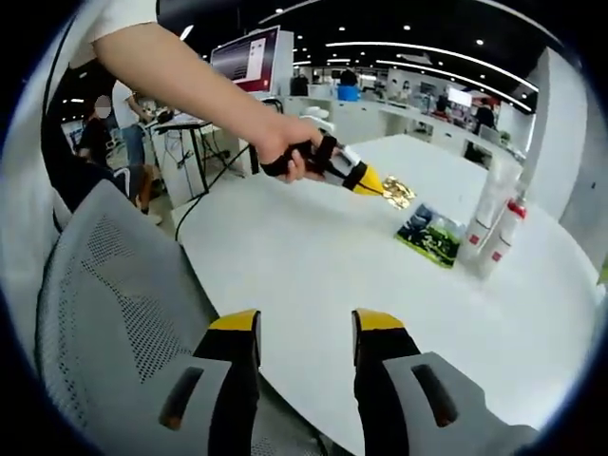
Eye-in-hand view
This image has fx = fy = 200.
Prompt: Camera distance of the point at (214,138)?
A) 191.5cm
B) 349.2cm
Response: A)

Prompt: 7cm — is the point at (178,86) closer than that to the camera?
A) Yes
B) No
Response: B)

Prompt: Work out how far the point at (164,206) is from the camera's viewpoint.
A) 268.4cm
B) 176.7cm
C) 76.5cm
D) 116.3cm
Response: B)

